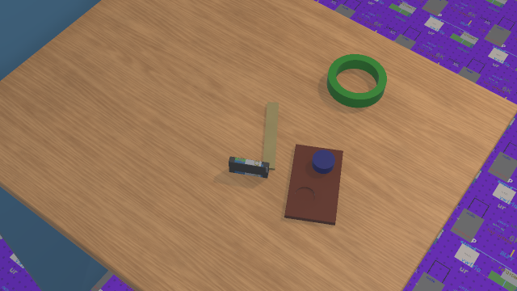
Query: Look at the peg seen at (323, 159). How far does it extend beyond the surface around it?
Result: 0.6 inches
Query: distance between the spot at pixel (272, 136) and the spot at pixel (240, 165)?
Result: 3.6 inches
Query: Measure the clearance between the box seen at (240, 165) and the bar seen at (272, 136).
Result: 0.2 inches
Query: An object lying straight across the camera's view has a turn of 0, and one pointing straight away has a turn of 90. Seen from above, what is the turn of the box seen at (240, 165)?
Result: 10 degrees
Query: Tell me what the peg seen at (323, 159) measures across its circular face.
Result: 1.4 inches
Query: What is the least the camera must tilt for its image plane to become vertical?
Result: 56 degrees
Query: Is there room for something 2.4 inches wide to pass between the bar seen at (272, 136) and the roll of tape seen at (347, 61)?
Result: Yes
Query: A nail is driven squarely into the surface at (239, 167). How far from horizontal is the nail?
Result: 1 degree
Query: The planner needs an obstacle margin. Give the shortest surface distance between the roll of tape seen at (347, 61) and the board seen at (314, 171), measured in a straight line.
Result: 3.9 inches
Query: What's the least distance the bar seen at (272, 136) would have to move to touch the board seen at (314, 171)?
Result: 1.1 inches
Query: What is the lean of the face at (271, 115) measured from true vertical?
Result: 90 degrees
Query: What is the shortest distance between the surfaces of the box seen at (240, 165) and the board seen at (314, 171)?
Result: 1.4 inches
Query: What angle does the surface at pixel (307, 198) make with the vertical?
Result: 89 degrees
